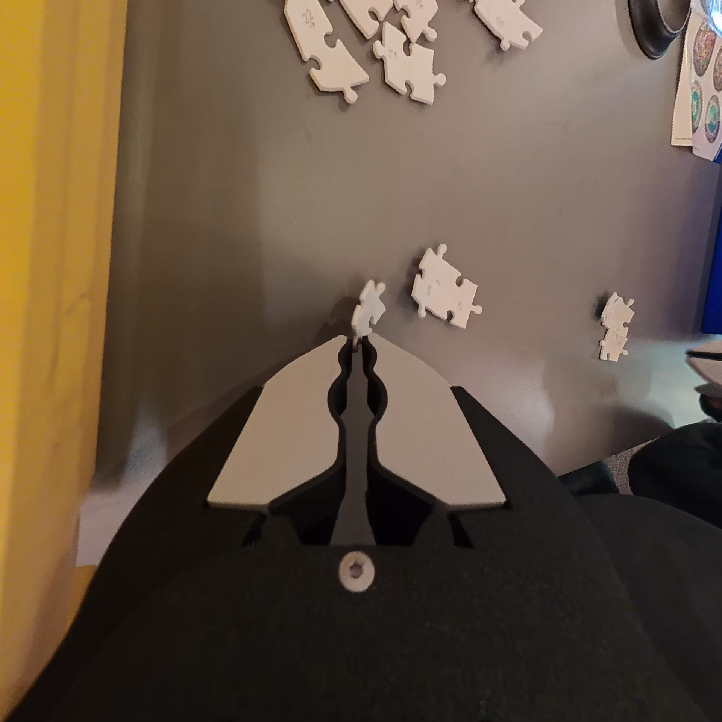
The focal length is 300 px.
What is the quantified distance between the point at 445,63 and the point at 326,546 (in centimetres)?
22.6

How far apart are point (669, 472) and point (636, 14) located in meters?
0.446

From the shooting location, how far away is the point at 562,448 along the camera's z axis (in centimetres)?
27.1

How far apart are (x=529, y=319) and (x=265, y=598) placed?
23.6cm

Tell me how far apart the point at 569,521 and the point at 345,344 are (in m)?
0.083

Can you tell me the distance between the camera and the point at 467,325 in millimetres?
195

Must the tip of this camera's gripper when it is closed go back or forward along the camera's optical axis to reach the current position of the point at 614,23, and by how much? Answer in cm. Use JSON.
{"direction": "forward", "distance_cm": 8.5}

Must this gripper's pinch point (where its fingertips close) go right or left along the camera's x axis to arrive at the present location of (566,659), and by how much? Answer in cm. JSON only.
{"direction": "right", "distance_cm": 2.9}

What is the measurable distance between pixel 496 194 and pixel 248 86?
150 millimetres

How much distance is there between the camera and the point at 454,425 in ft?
0.267

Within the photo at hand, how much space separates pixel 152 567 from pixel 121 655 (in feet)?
0.044

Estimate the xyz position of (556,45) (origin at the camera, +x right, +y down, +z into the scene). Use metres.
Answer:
(0.130, -0.209, 0.201)

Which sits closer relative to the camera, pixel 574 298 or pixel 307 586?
pixel 307 586

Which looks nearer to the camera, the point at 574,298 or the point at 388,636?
the point at 388,636

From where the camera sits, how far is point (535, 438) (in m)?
0.248

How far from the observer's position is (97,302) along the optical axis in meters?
0.090

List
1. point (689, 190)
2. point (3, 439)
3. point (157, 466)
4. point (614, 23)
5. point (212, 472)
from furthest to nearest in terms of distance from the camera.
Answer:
point (689, 190), point (614, 23), point (157, 466), point (212, 472), point (3, 439)

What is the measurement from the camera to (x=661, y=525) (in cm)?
26.3

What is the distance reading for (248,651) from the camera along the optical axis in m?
0.041

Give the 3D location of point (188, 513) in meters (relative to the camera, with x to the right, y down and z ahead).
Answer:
(-0.035, 0.031, 0.061)

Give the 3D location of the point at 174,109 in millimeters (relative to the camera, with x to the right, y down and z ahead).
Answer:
(-67, -91, 109)

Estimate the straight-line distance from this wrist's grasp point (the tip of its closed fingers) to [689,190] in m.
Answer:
0.442

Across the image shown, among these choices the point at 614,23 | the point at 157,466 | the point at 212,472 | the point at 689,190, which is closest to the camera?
the point at 212,472

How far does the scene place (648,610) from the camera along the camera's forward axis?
20.4 cm

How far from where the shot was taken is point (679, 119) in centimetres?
29.7

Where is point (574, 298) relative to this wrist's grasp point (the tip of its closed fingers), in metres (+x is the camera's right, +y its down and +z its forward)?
(0.177, -0.042, 0.107)
